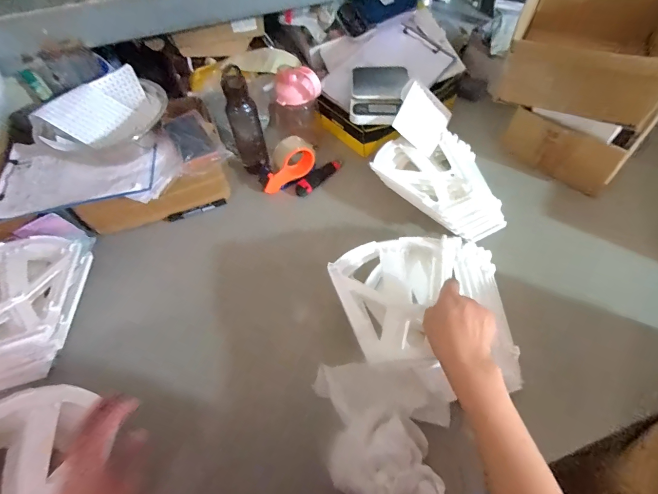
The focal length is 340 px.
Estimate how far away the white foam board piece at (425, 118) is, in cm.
76.7
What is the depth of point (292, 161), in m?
0.761
